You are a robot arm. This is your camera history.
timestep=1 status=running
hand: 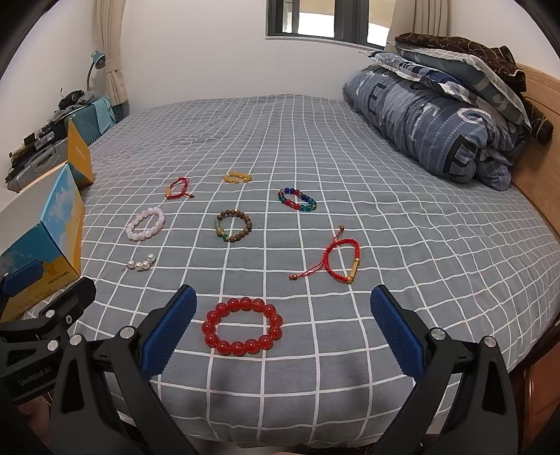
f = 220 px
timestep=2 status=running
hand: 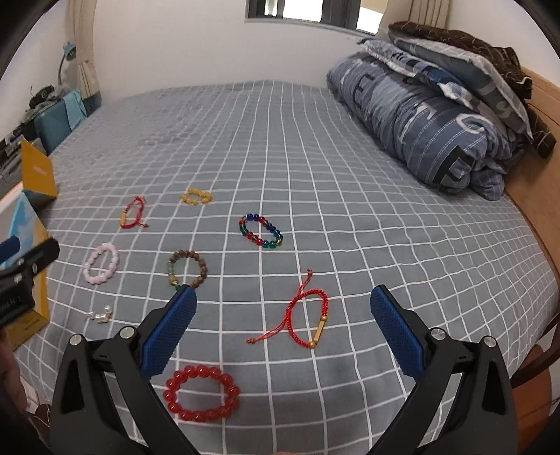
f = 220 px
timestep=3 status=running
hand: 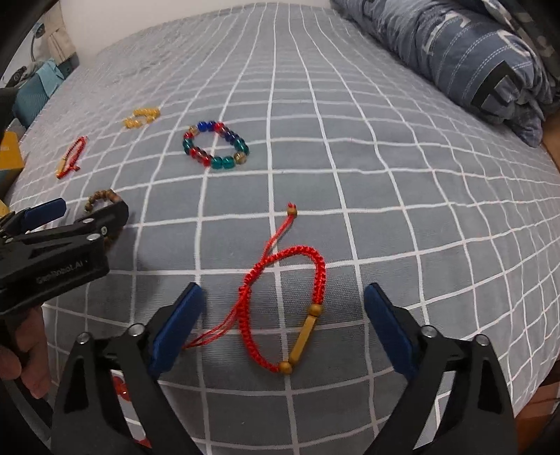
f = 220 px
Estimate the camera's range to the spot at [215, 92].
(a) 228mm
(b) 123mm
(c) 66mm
a
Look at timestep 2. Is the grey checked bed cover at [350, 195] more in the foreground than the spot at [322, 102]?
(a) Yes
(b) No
a
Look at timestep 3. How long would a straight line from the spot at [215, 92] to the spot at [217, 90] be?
7mm.
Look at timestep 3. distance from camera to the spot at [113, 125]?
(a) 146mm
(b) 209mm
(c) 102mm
b
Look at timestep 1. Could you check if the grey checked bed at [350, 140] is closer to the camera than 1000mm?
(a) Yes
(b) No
a
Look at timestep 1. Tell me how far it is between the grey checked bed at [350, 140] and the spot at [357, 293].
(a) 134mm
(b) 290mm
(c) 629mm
c
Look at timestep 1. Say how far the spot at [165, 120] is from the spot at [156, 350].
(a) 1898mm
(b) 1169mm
b
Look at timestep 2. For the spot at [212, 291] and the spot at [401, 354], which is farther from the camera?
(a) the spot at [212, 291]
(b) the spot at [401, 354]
a
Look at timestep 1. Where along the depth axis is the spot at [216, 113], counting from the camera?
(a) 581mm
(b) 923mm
b
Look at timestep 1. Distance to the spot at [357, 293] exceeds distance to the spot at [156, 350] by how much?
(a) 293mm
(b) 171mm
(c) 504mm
b
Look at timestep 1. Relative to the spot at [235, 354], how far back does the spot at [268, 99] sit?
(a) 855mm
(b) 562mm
a
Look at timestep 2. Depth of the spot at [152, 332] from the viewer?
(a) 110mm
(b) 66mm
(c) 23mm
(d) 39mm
b
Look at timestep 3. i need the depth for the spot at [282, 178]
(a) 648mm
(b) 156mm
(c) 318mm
b
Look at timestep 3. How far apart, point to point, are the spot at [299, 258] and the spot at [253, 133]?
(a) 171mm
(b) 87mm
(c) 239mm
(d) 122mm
d
